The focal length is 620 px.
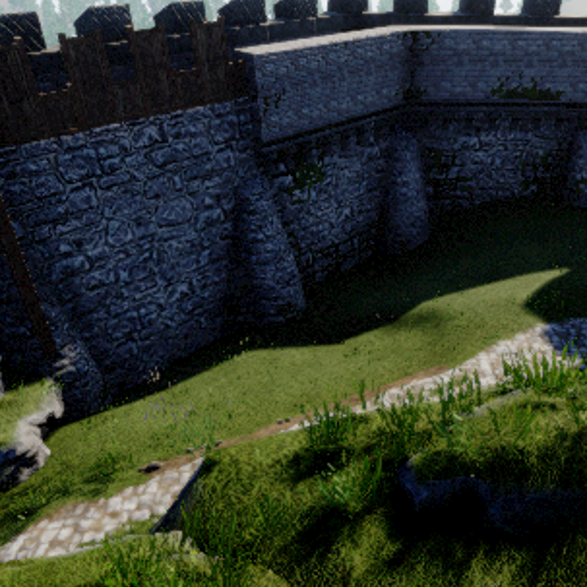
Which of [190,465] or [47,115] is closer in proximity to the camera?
[190,465]

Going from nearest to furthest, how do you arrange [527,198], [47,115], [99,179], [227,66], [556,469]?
[556,469]
[47,115]
[99,179]
[227,66]
[527,198]

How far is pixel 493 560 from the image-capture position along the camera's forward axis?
19.2 ft

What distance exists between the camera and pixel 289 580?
6.27 meters

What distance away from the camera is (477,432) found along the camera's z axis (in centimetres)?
685

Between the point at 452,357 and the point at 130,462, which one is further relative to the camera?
the point at 452,357

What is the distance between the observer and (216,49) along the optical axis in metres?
20.9

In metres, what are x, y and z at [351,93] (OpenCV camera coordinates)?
(2.38, -7.08, 24.77)

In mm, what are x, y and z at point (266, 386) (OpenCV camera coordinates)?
(-756, 2989, 19460)

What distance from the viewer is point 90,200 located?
19387mm

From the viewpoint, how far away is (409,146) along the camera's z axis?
27.7 meters

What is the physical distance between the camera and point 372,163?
2757cm

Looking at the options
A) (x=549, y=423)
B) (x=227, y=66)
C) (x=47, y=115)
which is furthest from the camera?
(x=227, y=66)

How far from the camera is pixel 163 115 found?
66.6ft

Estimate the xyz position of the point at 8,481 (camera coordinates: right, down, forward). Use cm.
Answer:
(-676, 465, 1555)

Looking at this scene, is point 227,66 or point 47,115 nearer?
point 47,115

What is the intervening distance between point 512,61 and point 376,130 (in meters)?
6.12

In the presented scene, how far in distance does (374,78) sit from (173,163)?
9105 millimetres

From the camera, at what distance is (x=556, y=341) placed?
18058 millimetres

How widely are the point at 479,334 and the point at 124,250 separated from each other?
37.1 ft

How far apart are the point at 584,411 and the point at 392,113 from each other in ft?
72.5

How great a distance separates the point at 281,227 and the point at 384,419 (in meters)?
15.7

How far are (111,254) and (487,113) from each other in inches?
671
